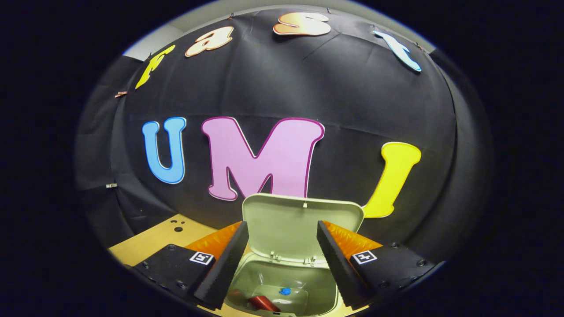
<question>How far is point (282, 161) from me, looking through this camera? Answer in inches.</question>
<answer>approximately 14.1 inches</answer>
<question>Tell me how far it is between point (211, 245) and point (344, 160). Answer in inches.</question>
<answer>approximately 13.2 inches</answer>
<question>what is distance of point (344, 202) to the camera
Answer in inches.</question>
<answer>approximately 6.7 inches</answer>
